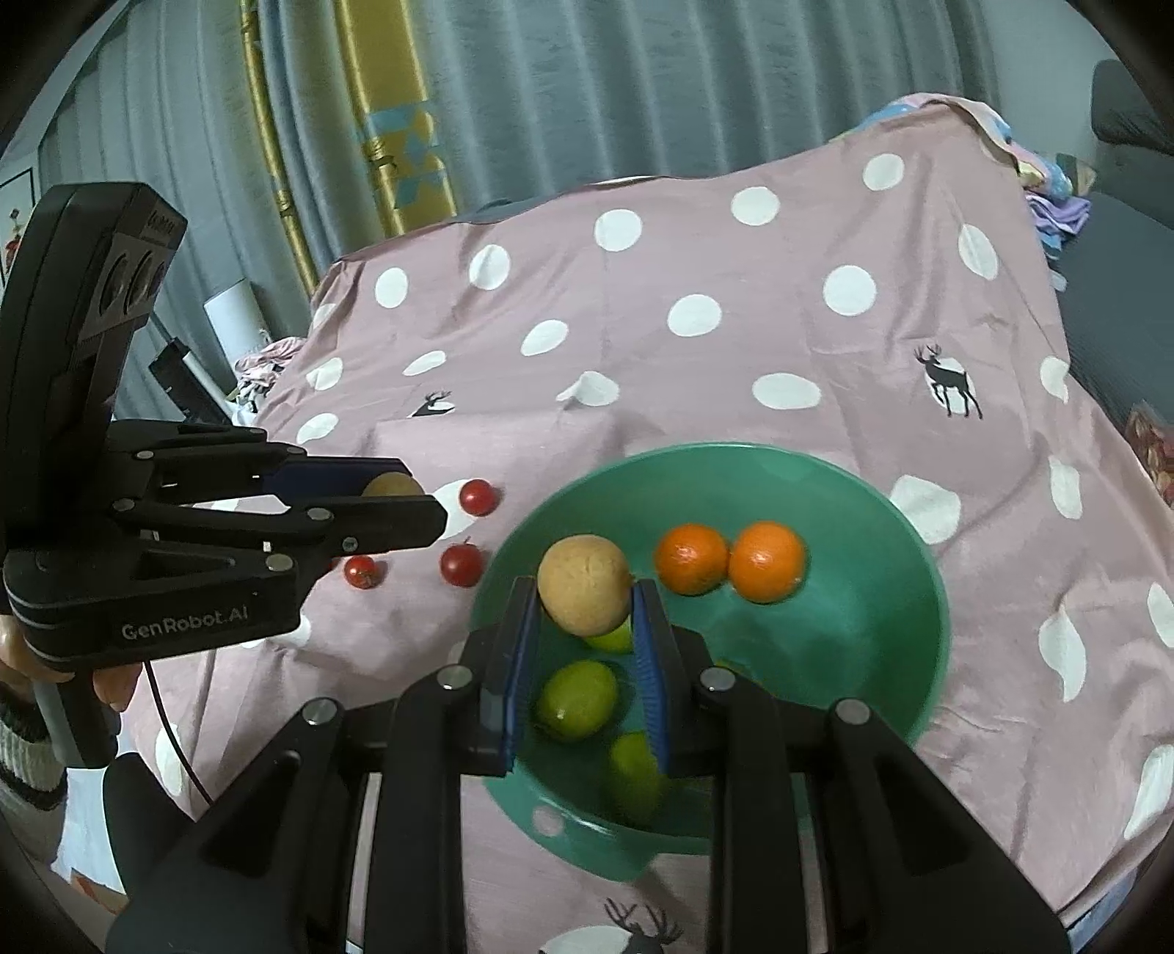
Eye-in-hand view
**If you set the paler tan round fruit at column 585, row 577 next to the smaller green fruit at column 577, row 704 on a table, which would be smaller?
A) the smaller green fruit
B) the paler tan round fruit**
B) the paler tan round fruit

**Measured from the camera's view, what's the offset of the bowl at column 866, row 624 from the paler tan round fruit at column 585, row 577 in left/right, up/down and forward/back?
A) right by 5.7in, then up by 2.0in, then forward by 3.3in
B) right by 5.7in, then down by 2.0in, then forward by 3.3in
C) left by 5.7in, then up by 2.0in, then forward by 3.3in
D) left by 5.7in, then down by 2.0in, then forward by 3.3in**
B) right by 5.7in, then down by 2.0in, then forward by 3.3in

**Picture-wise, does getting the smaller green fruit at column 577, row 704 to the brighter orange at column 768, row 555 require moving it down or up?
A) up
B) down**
A) up

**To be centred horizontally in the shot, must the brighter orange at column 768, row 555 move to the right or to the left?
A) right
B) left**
B) left

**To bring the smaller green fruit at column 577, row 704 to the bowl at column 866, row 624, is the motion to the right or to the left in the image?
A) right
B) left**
A) right

